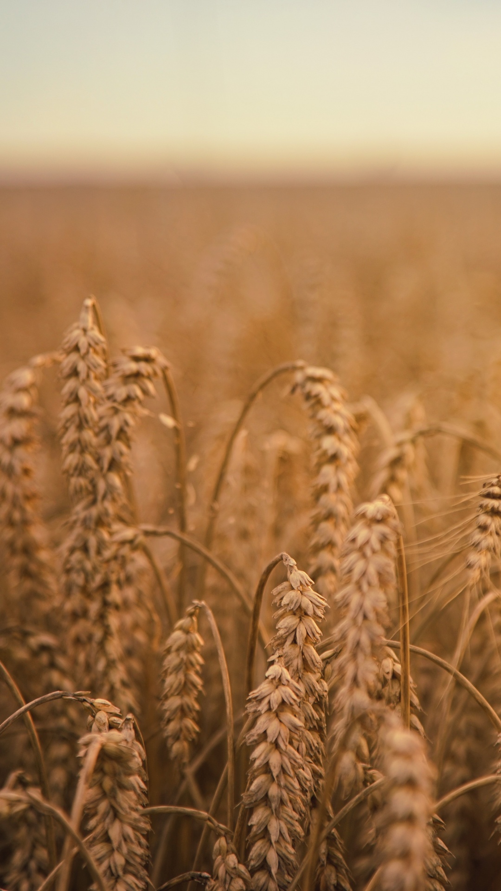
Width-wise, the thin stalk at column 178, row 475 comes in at 3 millimeters.
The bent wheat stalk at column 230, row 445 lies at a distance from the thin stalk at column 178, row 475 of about 19 millimeters.
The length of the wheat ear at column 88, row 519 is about 106 millimeters.
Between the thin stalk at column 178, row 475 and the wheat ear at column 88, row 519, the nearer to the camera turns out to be the wheat ear.
